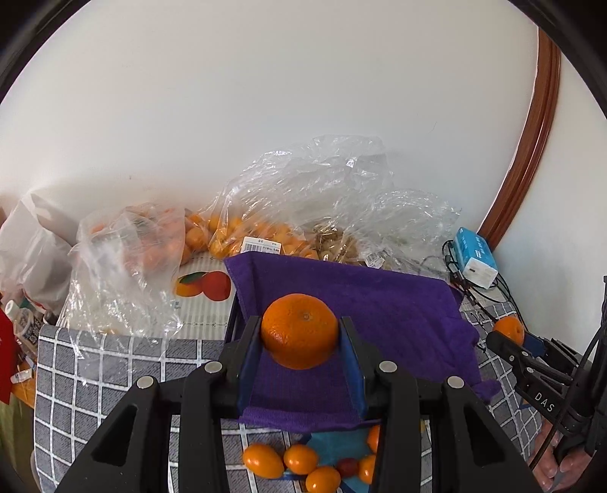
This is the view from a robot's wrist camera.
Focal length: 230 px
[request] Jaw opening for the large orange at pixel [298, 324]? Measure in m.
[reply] 0.036 metres
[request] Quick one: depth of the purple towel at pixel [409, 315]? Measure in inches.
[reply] 12.5 inches
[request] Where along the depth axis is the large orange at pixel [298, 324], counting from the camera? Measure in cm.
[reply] 10.2 centimetres
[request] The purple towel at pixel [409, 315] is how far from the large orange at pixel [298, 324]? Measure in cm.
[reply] 27.8 centimetres
